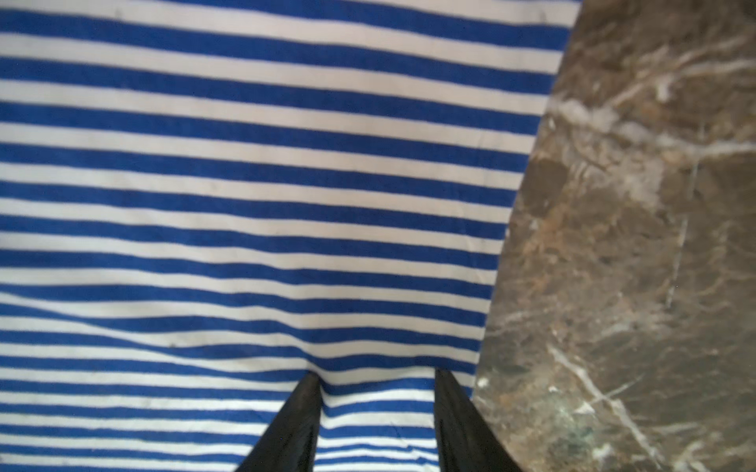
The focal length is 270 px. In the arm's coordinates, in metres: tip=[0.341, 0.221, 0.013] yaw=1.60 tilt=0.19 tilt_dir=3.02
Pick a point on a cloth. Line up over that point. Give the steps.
Cloth: at (246, 184)
Going straight down, the gripper lands at: (379, 385)
Gap right in the image ≈ -0.037 m
Gap up in the image ≈ 0.067 m
Image right, in the arm's axes = (cos(yaw), sin(yaw)) = (cos(1.60), sin(1.60)) = (-0.029, 1.000)
Image up, in the arm's axes = (-sin(yaw), cos(yaw)) = (-1.000, -0.029)
Move = gap right × image right + gap up × image up = -0.037 × (-0.029, 1.000) + 0.067 × (-1.000, -0.029) = (-0.066, -0.039) m
New position = tip + move = (0.341, 0.221) + (-0.066, -0.039) = (0.275, 0.182) m
Distance to move = √((-0.066)² + (-0.039)²) = 0.077 m
Lined up already (within 0.02 m)? 0.077 ≥ 0.02, so no
